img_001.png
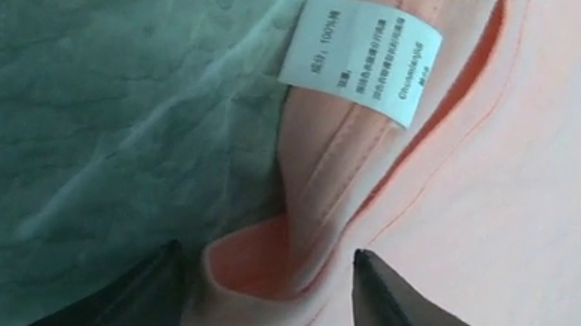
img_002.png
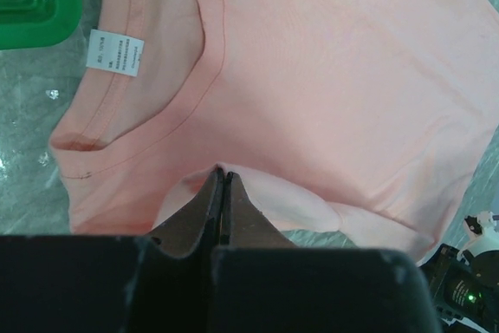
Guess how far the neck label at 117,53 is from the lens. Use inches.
9.1 in.
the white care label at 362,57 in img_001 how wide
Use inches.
1.3 in.
